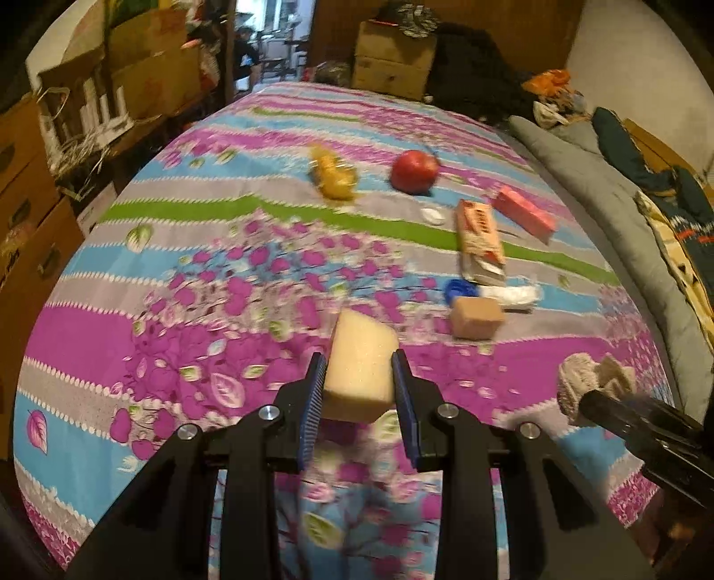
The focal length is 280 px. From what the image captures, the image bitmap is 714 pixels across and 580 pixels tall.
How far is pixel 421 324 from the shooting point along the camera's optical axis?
24.9cm

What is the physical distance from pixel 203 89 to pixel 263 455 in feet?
5.93

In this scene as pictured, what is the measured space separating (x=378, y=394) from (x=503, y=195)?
0.47 m

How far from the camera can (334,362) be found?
0.11m

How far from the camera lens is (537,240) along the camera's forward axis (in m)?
0.42

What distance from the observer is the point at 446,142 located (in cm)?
63.8

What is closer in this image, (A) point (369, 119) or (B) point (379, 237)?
(B) point (379, 237)

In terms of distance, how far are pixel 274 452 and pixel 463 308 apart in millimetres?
205

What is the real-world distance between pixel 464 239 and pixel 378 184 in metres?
0.17

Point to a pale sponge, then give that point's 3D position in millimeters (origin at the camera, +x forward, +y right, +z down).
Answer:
(363, 357), at (114, 1, 27)

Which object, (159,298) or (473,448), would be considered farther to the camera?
(159,298)

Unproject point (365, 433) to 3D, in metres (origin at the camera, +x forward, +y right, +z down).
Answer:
(0.170, 0.004, 0.095)

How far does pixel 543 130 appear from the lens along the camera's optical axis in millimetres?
913

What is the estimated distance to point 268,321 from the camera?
217 millimetres

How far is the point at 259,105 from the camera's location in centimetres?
59.2

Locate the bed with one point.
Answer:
[89,312]

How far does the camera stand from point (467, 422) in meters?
0.07

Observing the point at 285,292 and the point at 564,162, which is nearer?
the point at 285,292

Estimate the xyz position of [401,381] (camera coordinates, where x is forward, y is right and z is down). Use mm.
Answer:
(95, 15, 31)
